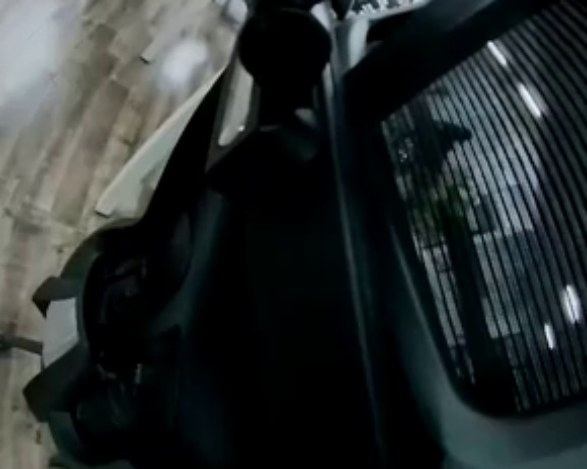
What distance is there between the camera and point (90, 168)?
1.098m

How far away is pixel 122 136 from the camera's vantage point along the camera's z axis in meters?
1.259

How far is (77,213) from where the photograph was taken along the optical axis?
100.2cm

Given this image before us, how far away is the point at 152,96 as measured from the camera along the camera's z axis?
146.6 cm

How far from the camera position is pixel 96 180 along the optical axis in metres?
1.100
